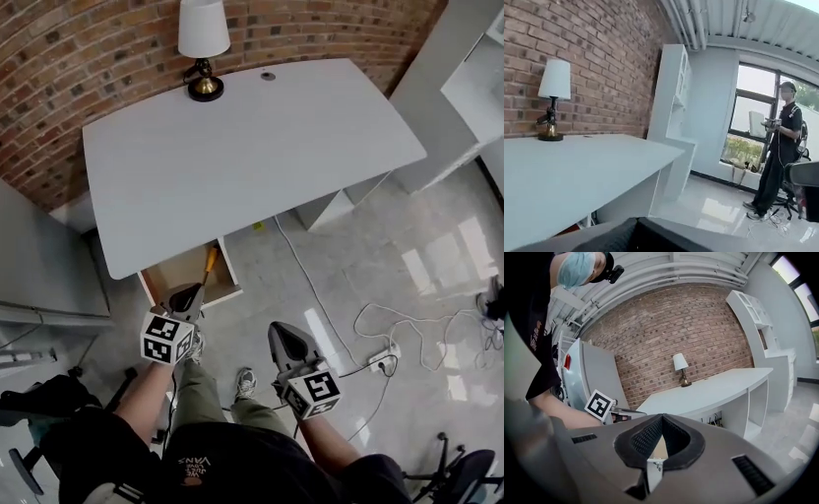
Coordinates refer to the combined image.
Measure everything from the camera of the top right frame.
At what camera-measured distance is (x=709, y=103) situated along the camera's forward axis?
112.54 inches

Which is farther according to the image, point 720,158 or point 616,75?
point 720,158

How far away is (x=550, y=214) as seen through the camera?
146mm

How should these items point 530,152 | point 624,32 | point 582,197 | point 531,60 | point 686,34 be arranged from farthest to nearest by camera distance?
point 686,34 > point 624,32 > point 531,60 > point 530,152 > point 582,197

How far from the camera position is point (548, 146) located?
0.454 meters

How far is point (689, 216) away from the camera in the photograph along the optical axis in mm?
1356

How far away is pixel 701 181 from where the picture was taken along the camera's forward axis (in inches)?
102.74

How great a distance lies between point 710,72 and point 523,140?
125.82 inches

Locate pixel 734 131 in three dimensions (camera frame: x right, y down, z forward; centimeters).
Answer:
(162.7, 9.0, 295.2)

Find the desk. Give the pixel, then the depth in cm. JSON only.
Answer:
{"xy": [525, 184], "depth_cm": 18.8}

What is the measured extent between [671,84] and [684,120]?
137.7 centimetres

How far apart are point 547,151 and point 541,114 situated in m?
0.303

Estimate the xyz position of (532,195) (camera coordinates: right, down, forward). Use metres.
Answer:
(-0.248, 0.129, 0.167)

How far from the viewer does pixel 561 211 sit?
0.165 m

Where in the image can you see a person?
(781, 152)

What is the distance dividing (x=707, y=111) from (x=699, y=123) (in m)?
0.281

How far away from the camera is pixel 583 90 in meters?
0.816

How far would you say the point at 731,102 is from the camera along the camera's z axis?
8.993ft

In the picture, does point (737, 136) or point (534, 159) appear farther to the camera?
point (737, 136)
